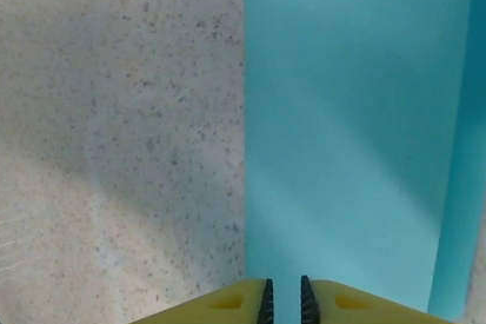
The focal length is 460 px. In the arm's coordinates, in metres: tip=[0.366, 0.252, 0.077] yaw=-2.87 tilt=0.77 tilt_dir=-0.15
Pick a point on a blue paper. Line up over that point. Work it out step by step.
Blue paper: at (358, 100)
Going straight down, the gripper lands at: (420, 219)
Gap right in the image ≈ -0.023 m
Gap up in the image ≈ 0.034 m
Image right, in the arm's axes = (cos(yaw), sin(yaw)) = (cos(-2.87), sin(-2.87)) = (-0.963, -0.268)
Image up, in the arm's axes = (-sin(yaw), cos(yaw)) = (0.268, -0.963)
Move = gap right · image right + gap up · image up = -0.023 · (-0.963, -0.268) + 0.034 · (0.268, -0.963) = (0.031, -0.027) m
Goal = tip + move = (0.366, 0.252) + (0.031, -0.027) = (0.397, 0.225) m
Distance to move = √(0.031² + (-0.027)²) = 0.041 m
Lined up before the move (within 0.02 m)? 0.041 ≥ 0.02, so no
